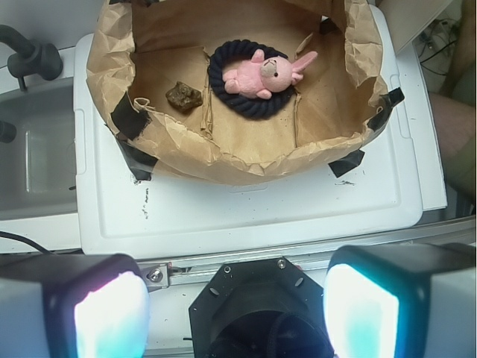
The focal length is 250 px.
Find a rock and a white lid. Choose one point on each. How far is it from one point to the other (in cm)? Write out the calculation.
Rock: pixel (183, 96), depth ≈ 27.1 cm
White lid: pixel (245, 212), depth ≈ 28.6 cm
Gap in the image plane ≈ 14.7 cm
Depth gap = 28.6 − 27.1 = 1.5 cm
Straight-line distance = √(gap in the image plane² + depth gap²) = √(14.7² + 1.5²) = 14.8 cm
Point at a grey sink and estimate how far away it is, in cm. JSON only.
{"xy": [37, 156], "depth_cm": 36.8}
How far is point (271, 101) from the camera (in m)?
0.28
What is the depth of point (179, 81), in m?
0.28
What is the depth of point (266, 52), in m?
0.29
